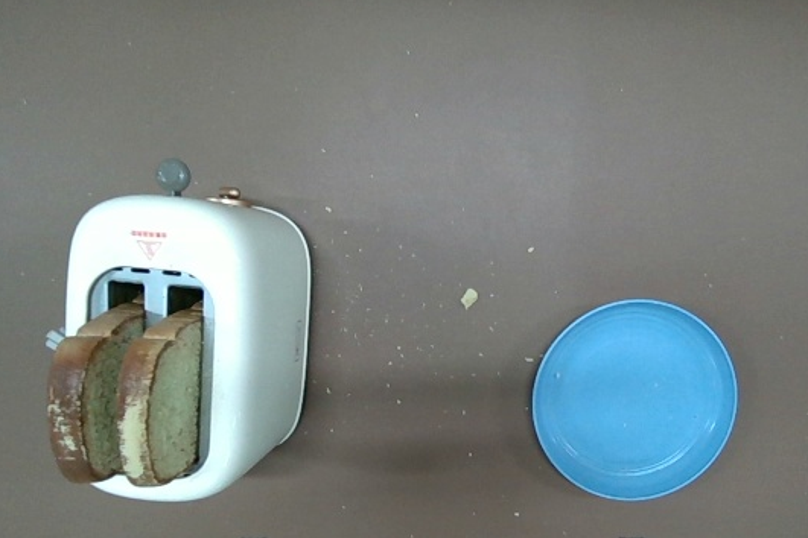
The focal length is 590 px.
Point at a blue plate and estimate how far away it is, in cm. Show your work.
Location: (635, 394)
Opposite edges: (533, 399), (735, 399)
Size in pixels = 735 - 533 = 202 px
True size ≈ 19.6 cm
Distance from the camera = focal length · true size / size in pixels = 590 · 19.6 / 202 = 57.2 cm
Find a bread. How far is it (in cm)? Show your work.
Location: (84, 376)
Opposite edges: (74, 481), (102, 313)
Size in pixels = √((102 - 74)² + (481 - 313)²) = 170 px
True size ≈ 10.8 cm
Distance from the camera = focal length · true size / size in pixels = 590 · 10.8 / 170 = 37.5 cm
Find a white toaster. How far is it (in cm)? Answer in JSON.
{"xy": [225, 253], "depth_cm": 40.4}
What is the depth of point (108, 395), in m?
0.378
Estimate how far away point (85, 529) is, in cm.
59.3
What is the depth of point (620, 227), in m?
0.565
